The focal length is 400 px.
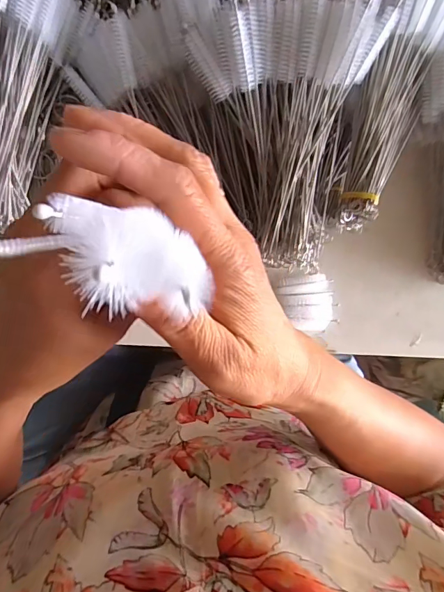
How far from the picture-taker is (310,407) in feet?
0.669

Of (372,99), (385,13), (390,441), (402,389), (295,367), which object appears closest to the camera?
(295,367)

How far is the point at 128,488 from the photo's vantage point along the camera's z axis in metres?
0.231

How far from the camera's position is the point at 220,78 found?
1.054ft

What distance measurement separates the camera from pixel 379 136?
0.355 meters

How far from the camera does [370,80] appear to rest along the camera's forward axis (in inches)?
13.55

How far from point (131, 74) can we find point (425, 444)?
355 millimetres

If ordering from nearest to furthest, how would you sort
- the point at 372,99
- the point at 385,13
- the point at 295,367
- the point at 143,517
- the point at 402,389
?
1. the point at 295,367
2. the point at 143,517
3. the point at 385,13
4. the point at 372,99
5. the point at 402,389

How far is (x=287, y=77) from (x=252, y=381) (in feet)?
0.845

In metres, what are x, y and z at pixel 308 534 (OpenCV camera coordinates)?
(0.044, 0.123, 0.203)

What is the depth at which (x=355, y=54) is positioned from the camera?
12.41 inches

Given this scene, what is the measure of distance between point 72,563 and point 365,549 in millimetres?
151

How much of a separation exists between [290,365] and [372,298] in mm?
284

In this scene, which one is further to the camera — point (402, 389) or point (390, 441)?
point (402, 389)

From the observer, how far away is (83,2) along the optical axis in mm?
351

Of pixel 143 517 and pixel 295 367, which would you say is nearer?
pixel 295 367

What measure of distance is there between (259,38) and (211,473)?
1.006 feet

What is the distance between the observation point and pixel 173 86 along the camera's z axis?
35.2 cm

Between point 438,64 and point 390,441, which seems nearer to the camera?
point 390,441

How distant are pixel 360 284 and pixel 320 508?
269 mm

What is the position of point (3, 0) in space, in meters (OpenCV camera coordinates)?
(-0.154, -0.207, 0.291)

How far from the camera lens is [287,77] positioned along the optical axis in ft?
1.055

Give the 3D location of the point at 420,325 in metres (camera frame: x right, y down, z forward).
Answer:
(0.216, 0.034, 0.443)
